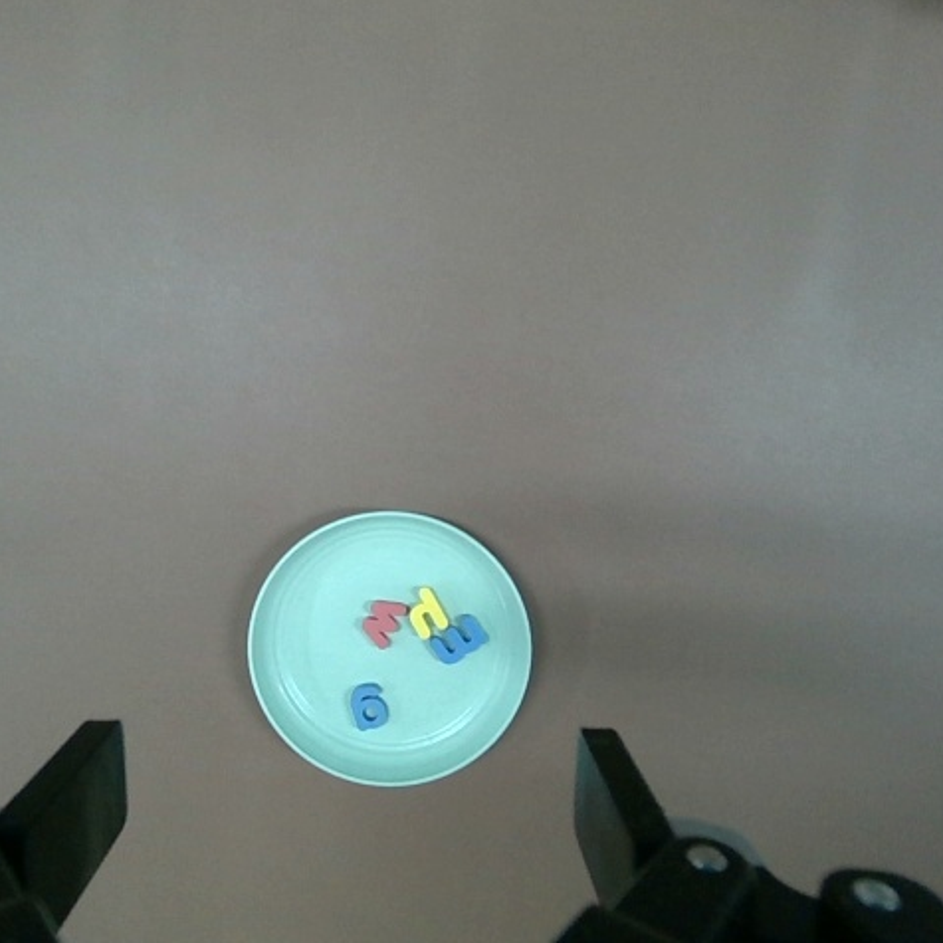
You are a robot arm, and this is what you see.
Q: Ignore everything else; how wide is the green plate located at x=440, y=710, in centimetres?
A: 19.9 cm
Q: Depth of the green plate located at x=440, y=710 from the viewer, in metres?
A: 0.565 m
